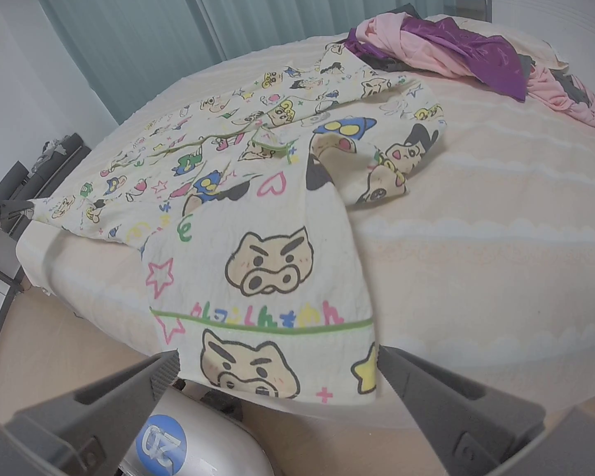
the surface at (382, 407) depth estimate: 9 centimetres
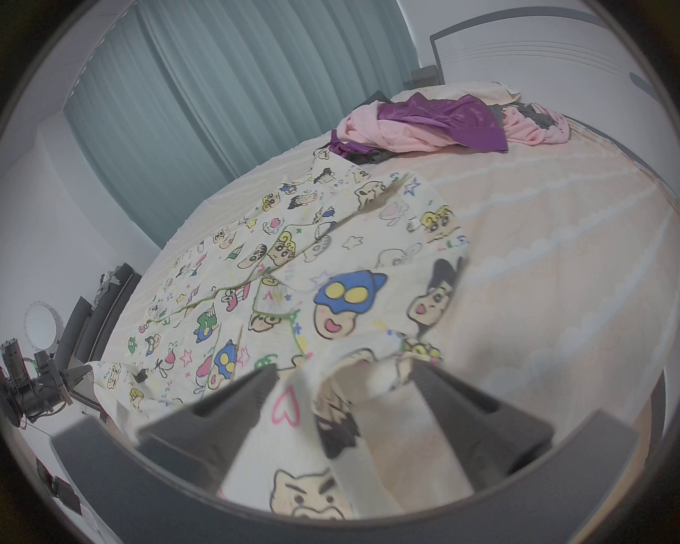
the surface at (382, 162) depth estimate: 32 centimetres
